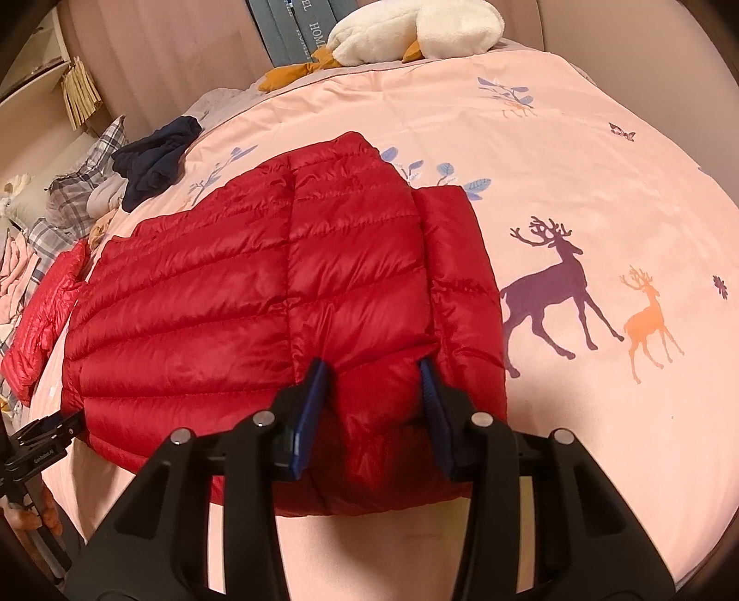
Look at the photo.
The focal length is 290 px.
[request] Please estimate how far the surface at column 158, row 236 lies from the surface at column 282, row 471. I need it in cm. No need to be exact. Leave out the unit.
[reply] 21
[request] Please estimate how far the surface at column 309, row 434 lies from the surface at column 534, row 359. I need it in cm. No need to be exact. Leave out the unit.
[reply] 12
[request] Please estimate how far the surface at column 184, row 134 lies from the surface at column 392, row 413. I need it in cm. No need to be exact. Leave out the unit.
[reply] 85
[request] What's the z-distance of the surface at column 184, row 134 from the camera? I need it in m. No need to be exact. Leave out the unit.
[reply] 0.56
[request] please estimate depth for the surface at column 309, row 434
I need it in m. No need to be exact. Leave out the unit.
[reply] 0.08
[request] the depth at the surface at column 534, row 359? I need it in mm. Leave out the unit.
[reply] 135
